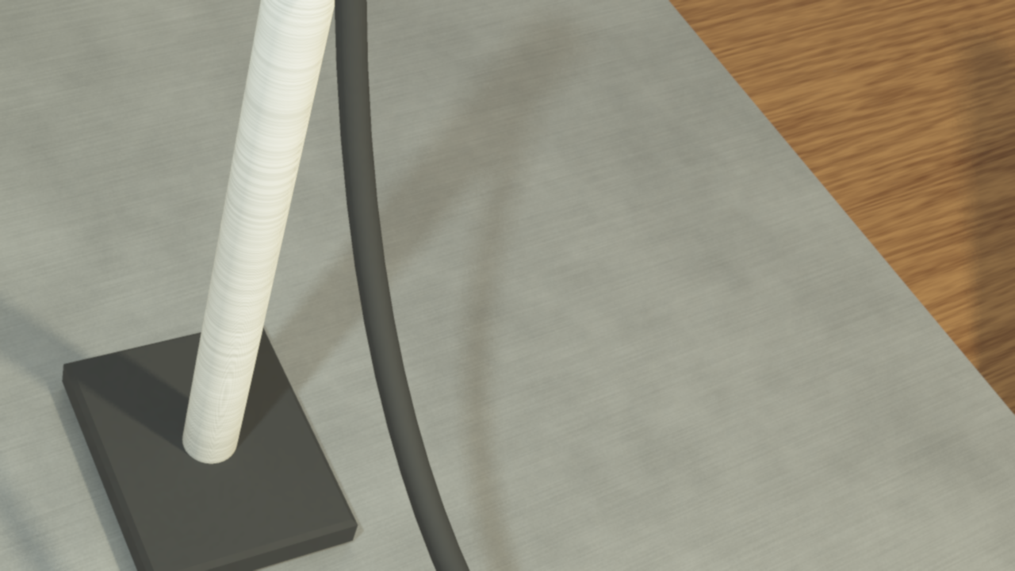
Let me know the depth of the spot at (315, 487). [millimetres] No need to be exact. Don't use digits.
Six hundred thirty-two millimetres

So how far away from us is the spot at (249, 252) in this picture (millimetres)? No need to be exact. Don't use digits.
Five hundred thirty-eight millimetres

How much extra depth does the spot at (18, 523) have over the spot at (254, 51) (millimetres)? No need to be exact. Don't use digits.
One hundred twenty-eight millimetres

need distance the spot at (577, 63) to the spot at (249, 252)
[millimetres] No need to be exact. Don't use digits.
Three hundred thirty-four millimetres

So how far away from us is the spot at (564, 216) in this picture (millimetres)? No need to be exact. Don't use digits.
Seven hundred sixty-nine millimetres

